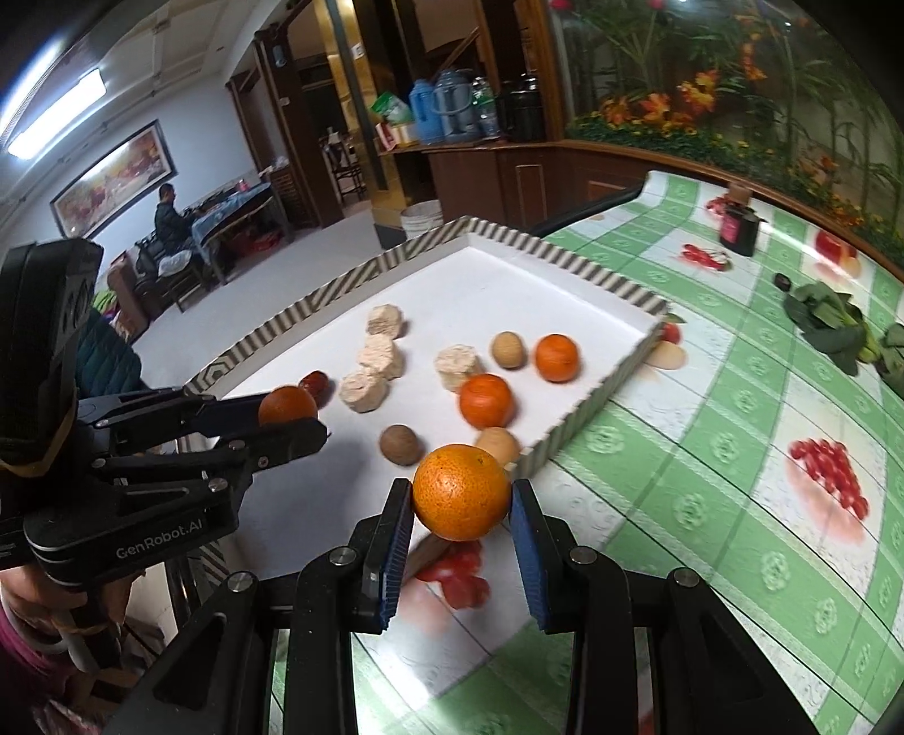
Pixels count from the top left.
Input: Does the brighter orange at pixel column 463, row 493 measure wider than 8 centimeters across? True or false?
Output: false
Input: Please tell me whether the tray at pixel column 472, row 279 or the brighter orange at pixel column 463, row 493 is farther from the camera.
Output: tray
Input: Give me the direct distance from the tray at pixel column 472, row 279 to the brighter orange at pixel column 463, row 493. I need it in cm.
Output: 24.8
